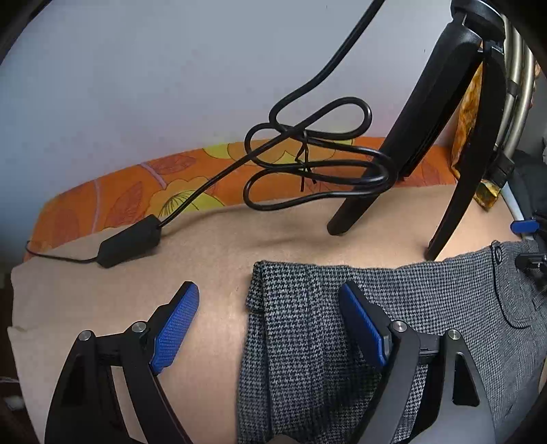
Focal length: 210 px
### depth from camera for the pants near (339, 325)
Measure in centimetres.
9.2 cm

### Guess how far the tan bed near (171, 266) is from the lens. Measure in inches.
4.3 in

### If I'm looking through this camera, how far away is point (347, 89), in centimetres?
15.5 cm

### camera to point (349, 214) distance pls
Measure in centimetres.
11.2 cm

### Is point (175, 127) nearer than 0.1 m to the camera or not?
No

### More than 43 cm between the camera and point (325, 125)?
No

